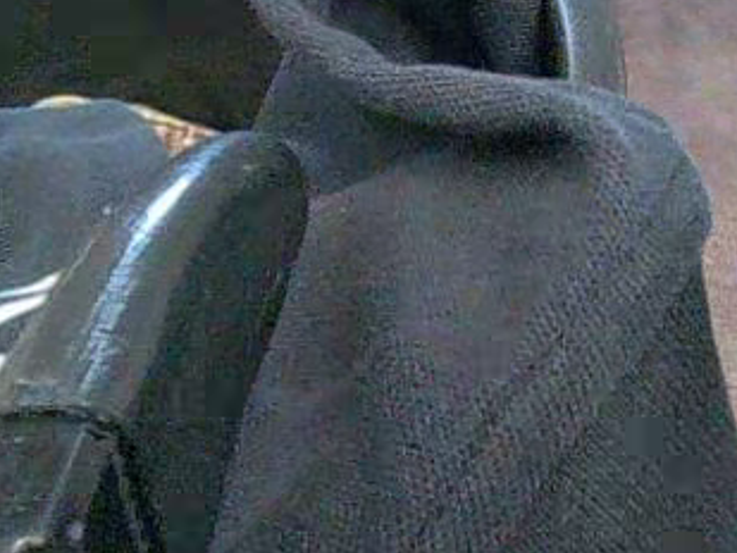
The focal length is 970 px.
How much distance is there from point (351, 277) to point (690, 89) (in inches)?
19.73

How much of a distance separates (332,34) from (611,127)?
0.145 feet

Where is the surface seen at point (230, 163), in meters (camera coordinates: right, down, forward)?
(-0.013, -0.011, 0.091)

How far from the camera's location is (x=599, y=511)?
90 mm

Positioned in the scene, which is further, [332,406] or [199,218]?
[332,406]

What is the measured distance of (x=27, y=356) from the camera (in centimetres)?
6.7

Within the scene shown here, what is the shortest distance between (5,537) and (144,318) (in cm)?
1.7

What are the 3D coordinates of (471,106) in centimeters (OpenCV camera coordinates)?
(1.2, -1.9, 10.8)

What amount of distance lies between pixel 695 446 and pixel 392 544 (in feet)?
0.11

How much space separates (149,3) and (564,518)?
0.825ft

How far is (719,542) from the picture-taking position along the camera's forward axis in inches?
3.65

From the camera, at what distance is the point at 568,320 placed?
0.313ft

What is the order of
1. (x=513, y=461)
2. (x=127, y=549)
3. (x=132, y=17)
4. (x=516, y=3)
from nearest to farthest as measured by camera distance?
(x=127, y=549) → (x=513, y=461) → (x=516, y=3) → (x=132, y=17)

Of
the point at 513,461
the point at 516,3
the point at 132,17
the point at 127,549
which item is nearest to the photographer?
the point at 127,549

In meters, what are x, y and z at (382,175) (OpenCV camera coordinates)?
(0.002, -0.013, 0.122)

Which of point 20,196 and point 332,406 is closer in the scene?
point 332,406

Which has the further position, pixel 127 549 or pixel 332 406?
pixel 332 406

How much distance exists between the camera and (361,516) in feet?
0.28

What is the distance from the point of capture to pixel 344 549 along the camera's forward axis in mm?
85

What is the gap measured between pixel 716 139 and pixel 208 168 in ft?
1.62

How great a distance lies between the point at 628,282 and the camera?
96 millimetres

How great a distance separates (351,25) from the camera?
15.2cm

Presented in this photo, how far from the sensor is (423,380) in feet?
0.32
